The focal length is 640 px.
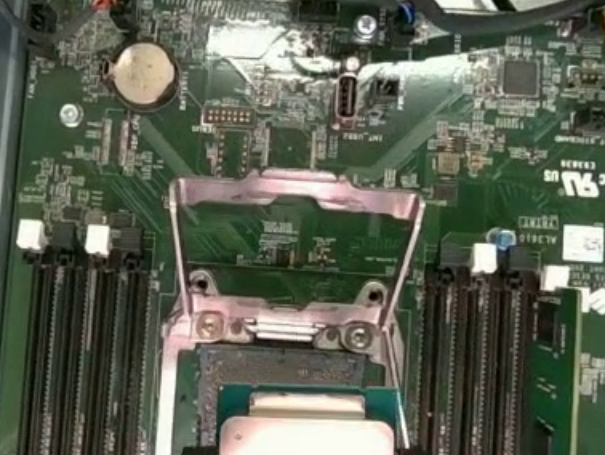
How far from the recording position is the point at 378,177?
207mm

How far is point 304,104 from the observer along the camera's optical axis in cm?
20.7

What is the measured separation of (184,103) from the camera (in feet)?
0.673

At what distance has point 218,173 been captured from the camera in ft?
0.674

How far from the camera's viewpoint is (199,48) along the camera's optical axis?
0.206 meters

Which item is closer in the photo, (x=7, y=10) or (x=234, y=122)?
(x=7, y=10)

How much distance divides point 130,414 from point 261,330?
4.9 centimetres

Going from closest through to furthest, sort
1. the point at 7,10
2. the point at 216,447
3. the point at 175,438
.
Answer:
the point at 216,447
the point at 7,10
the point at 175,438

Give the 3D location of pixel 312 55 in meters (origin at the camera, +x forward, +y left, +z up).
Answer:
(0.207, -0.003, 0.056)

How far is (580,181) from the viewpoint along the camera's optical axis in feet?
0.687

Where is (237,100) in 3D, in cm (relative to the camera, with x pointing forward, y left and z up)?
(20.6, 2.1, 4.2)

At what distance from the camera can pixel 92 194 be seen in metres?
0.203

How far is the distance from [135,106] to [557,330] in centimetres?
14.5

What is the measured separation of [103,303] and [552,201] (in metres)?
0.148

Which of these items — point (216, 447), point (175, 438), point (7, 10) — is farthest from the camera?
point (175, 438)

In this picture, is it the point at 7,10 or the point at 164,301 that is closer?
the point at 7,10

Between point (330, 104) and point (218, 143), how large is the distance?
0.039 meters

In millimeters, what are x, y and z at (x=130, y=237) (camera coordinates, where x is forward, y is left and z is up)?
(186, 51, -3)

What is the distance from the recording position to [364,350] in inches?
7.82

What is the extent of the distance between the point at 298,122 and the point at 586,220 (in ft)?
0.322

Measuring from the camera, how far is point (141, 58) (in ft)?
0.654

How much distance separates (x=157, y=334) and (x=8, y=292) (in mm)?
50

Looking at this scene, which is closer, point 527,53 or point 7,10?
point 7,10
